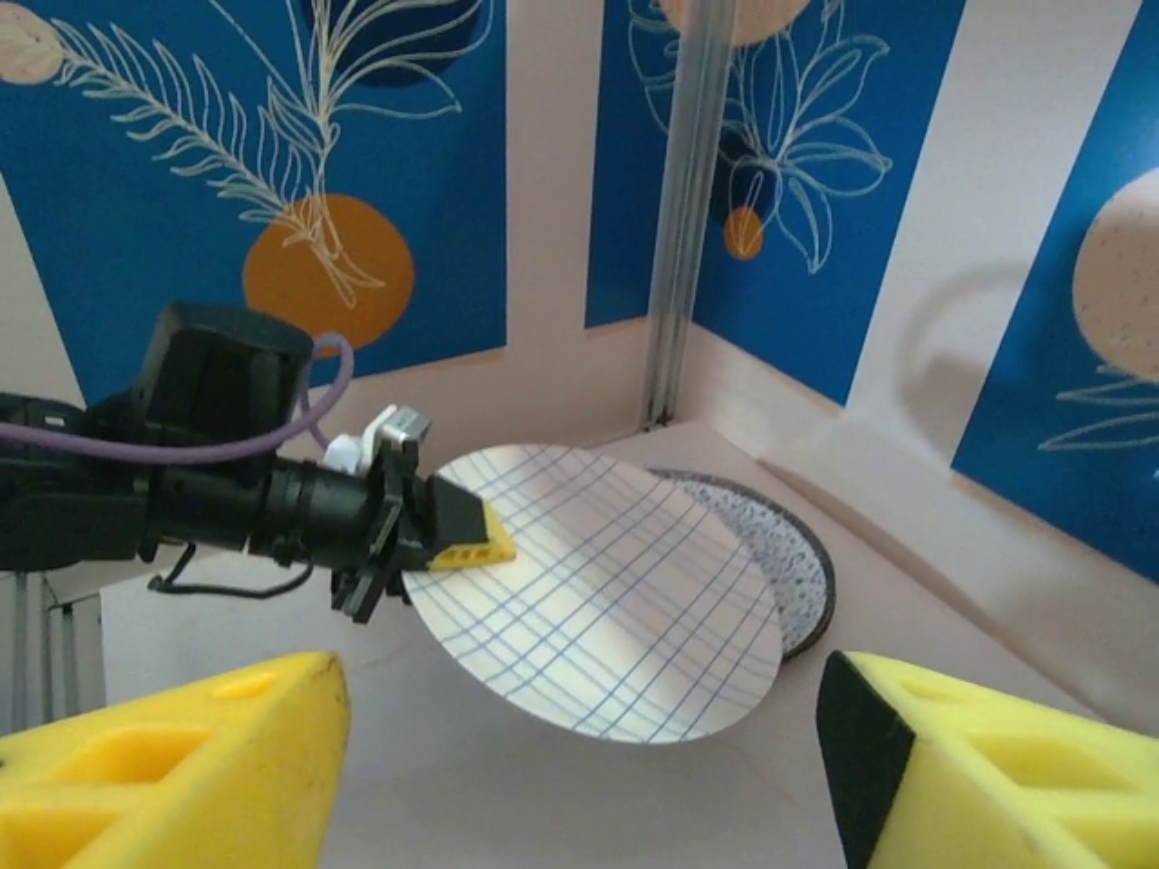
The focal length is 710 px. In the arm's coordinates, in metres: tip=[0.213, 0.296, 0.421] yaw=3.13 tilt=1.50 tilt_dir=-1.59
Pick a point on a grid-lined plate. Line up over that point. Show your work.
Grid-lined plate: pixel (629, 629)
Going straight down, the gripper lands: below the image
Offset right in the image ≈ 0.045 m
Offset up in the image ≈ 0.247 m
Image right, in the arm's axes = (cos(yaw), sin(yaw)) = (cos(3.13), sin(3.13)) = (-1.000, 0.012)
Image up, in the arm's axes = (-sin(yaw), cos(yaw)) = (-0.012, -1.000)
Move = offset right * image right + offset up * image up = 0.045 * (-1.000, 0.012) + 0.247 * (-0.012, -1.000) = (-0.048, -0.246) m
Target = tip + move = (0.213, 0.296) + (-0.048, -0.246) = (0.165, 0.050) m
Distance to move = sqrt((-0.048)^2 + (-0.246)^2) = 0.251 m
Lined up already (within 0.02 m)? 0.251 >= 0.02, so no
